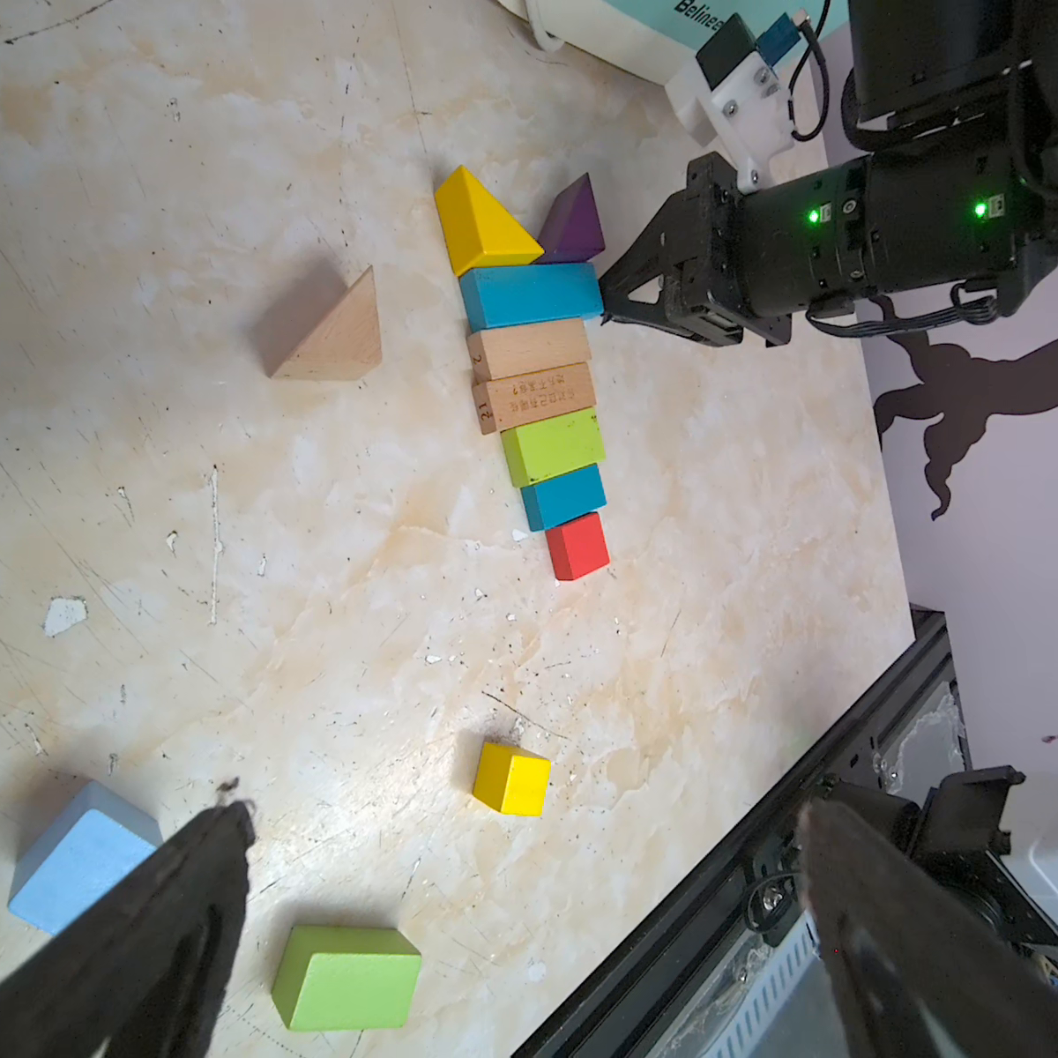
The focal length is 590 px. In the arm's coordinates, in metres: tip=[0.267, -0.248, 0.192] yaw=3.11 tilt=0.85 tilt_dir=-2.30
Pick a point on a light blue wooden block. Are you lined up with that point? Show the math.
Light blue wooden block: pixel (78, 857)
Going straight down, the gripper lands at: (250, 696)
Offset right in the image ≈ -0.053 m
Offset up in the image ≈ -0.037 m
Image right, in the arm's axes = (cos(yaw), sin(yaw)) = (cos(3.11), sin(3.11)) = (-1.000, 0.032)
Image up, in the arm's axes = (-sin(yaw), cos(yaw)) = (-0.032, -1.000)
Move = offset right * image right + offset up * image up = -0.053 * (-1.000, 0.032) + (-0.037) * (-0.032, -1.000) = (0.054, 0.035) m
New position = tip + move = (0.267, -0.248) + (0.054, 0.035) = (0.321, -0.213) m
Distance to move = sqrt(0.054^2 + 0.035^2) = 0.064 m
Lined up (within 0.02 m)? 0.064 >= 0.02, so no
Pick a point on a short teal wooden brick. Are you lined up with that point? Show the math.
Short teal wooden brick: pixel (562, 495)
Going straight down, the gripper lands at: (250, 696)
Offset right in the image ≈ 0.154 m
Offset up in the image ≈ 0.089 m
Image right, in the arm's axes = (cos(yaw), sin(yaw)) = (cos(3.11), sin(3.11)) = (-1.000, 0.032)
Image up, in the arm's axes = (-sin(yaw), cos(yaw)) = (-0.032, -1.000)
Move = offset right * image right + offset up * image up = 0.154 * (-1.000, 0.032) + 0.089 * (-0.032, -1.000) = (-0.157, -0.084) m
New position = tip + move = (0.267, -0.248) + (-0.157, -0.084) = (0.110, -0.332) m
Distance to move = sqrt((-0.157)^2 + (-0.084)^2) = 0.178 m
Lined up (within 0.02 m)? 0.178 >= 0.02, so no
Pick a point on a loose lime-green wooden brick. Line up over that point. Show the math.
Loose lime-green wooden brick: pixel (346, 977)
Going straight down, the gripper lands at: (250, 696)
Offset right in the image ≈ 0.036 m
Offset up in the image ≈ -0.100 m
Image right, in the arm's axes = (cos(yaw), sin(yaw)) = (cos(3.11), sin(3.11)) = (-1.000, 0.032)
Image up, in the arm's axes = (-sin(yaw), cos(yaw)) = (-0.032, -1.000)
Move = offset right * image right + offset up * image up = 0.036 * (-1.000, 0.032) + (-0.100) * (-0.032, -1.000) = (-0.033, 0.101) m
New position = tip + move = (0.267, -0.248) + (-0.033, 0.101) = (0.234, -0.147) m
Distance to move = sqrt((-0.033)^2 + 0.101^2) = 0.106 m
Lined up already (within 0.02 m)? 0.106 >= 0.02, so no
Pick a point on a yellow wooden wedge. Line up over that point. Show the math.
Yellow wooden wedge: pixel (480, 219)
Going straight down, the gripper lands at: (250, 696)
Offset right in the image ≈ 0.085 m
Offset up in the image ≈ 0.208 m
Image right, in the arm's axes = (cos(yaw), sin(yaw)) = (cos(3.11), sin(3.11)) = (-1.000, 0.032)
Image up, in the arm's axes = (-sin(yaw), cos(yaw)) = (-0.032, -1.000)
Move = offset right * image right + offset up * image up = 0.085 * (-1.000, 0.032) + 0.208 * (-0.032, -1.000) = (-0.092, -0.205) m
New position = tip + move = (0.267, -0.248) + (-0.092, -0.205) = (0.175, -0.453) m
Distance to move = sqrt((-0.092)^2 + (-0.205)^2) = 0.225 m
Lined up already (within 0.02 m)? 0.225 >= 0.02, so no
